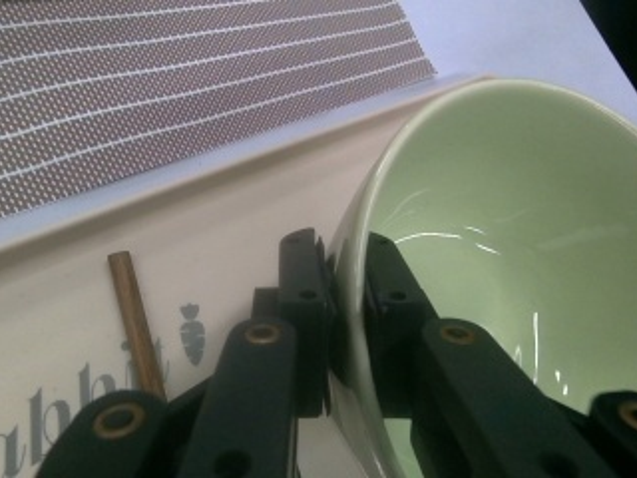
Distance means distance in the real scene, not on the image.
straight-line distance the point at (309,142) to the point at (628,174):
0.110m
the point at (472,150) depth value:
0.146m
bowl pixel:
(546,230)
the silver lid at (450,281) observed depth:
No silver lid visible
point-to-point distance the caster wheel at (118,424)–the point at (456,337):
No caster wheel in this image
